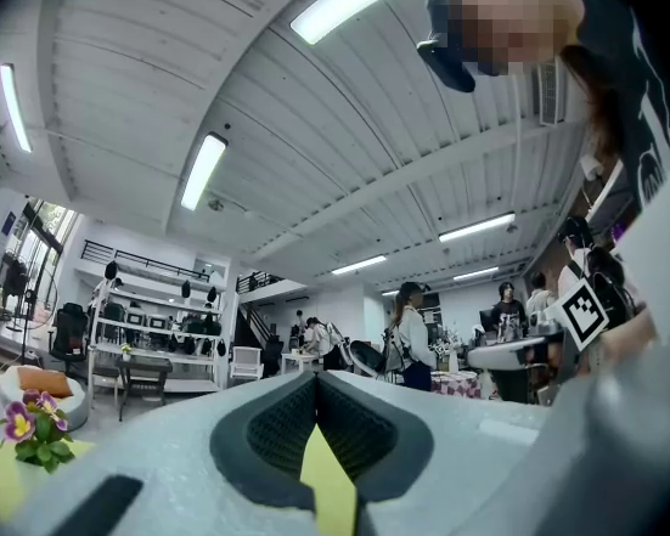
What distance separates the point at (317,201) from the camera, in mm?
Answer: 2595mm.
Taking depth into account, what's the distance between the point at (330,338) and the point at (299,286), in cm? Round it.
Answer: 230cm.
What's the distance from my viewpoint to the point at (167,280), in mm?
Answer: 2299mm.
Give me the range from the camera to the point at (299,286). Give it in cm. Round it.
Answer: 516cm.
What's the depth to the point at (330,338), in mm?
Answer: 3193mm.
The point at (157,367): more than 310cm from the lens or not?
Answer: Nope.
